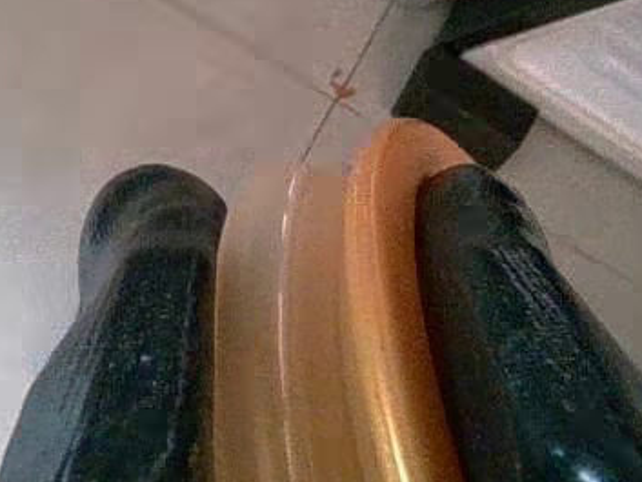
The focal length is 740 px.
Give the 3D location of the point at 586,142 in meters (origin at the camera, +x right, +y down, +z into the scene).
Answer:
(0.242, -0.091, 0.690)

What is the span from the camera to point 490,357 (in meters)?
0.065

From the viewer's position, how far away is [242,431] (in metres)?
0.073

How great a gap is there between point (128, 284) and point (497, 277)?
35 millimetres

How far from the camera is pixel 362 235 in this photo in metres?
0.079

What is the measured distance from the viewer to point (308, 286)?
3.13 inches

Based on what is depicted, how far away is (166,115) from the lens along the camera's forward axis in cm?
63.1

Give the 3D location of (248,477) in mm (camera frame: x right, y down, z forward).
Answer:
(-7, 22, 71)

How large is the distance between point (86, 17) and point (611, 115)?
45.4 cm

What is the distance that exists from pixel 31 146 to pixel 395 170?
1.887ft

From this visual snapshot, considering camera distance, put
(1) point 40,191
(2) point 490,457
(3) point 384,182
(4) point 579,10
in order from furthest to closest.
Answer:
(1) point 40,191
(4) point 579,10
(3) point 384,182
(2) point 490,457

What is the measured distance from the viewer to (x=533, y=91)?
2.098 ft

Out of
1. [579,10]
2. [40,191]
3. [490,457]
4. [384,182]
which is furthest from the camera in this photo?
[40,191]

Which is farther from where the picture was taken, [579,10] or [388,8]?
[388,8]

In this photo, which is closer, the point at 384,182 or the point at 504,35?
the point at 384,182

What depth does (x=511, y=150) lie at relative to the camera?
2.235 ft

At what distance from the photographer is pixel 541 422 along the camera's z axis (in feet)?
0.195

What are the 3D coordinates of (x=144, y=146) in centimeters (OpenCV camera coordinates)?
(-15.5, -8.3, 62.8)

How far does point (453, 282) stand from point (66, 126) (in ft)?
1.943

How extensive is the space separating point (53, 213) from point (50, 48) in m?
0.141

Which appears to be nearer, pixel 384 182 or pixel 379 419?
pixel 379 419

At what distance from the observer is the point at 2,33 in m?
0.584

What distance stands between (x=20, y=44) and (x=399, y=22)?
33.4 cm
